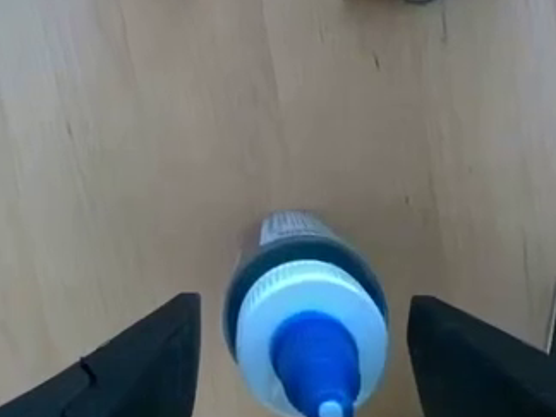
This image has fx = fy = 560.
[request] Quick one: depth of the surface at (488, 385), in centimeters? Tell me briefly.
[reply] The range from the camera to the surface at (488, 385) is 7.7 cm.
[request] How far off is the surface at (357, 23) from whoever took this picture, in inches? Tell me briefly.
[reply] From the viewpoint of this photo, the surface at (357, 23) is 7.4 in away.
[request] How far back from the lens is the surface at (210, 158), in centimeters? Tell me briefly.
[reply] Along the camera's viewing axis, the surface at (210, 158) is 18.9 cm out.
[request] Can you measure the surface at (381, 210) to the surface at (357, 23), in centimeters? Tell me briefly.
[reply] Taking depth into account, the surface at (381, 210) and the surface at (357, 23) are 6.3 cm apart.
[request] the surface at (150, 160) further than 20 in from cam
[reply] no
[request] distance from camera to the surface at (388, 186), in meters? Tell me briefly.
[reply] The surface at (388, 186) has a depth from the camera of 0.191 m.
